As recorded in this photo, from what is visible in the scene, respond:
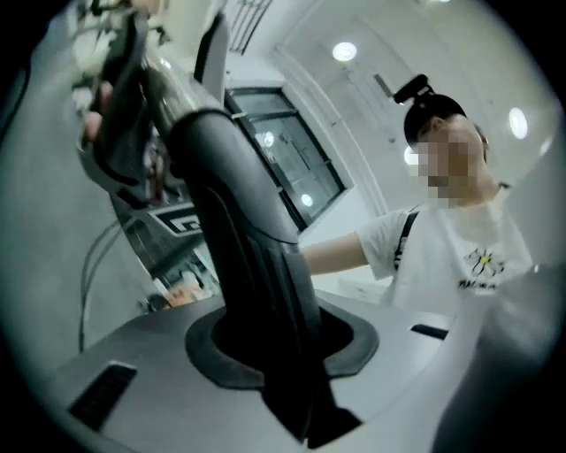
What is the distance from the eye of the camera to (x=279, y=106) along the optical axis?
2.959 m

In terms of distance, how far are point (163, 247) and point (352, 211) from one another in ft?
12.510

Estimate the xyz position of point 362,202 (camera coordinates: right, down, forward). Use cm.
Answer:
(223.2, -61.3, 336.2)

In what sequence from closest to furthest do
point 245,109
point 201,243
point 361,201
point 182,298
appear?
point 182,298 → point 201,243 → point 245,109 → point 361,201

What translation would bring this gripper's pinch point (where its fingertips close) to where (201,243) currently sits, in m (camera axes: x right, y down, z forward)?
(-1.153, 0.225, 1.621)

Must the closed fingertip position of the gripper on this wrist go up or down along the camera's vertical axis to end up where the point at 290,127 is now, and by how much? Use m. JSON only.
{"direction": "up", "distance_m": 2.547}

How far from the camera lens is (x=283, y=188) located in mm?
2485

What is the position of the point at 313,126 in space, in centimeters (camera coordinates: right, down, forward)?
(86.7, -265.2, 312.5)

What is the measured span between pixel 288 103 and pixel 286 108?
223mm

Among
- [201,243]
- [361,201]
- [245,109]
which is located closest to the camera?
[201,243]

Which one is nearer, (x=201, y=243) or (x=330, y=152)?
(x=201, y=243)

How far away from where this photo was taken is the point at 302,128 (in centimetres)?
322.5

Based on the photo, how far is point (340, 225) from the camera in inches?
109.90

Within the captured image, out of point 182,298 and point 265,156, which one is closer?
point 182,298

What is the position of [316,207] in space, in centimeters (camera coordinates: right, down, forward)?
(80.0, -38.9, 303.0)

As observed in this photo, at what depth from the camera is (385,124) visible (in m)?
2.427

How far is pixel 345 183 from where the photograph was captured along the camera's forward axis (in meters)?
3.507

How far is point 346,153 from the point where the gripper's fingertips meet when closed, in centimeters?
412.5

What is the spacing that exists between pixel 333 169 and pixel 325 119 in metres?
1.436

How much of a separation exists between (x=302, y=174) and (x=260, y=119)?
1.635 metres

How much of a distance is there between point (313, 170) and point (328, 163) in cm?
66.3

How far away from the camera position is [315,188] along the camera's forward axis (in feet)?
10.192

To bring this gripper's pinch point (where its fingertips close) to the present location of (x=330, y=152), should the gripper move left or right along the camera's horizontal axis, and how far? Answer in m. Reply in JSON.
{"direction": "right", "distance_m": 1.315}

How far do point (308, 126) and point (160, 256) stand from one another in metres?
4.381

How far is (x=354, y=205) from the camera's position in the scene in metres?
3.155

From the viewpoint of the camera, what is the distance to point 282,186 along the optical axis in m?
2.480
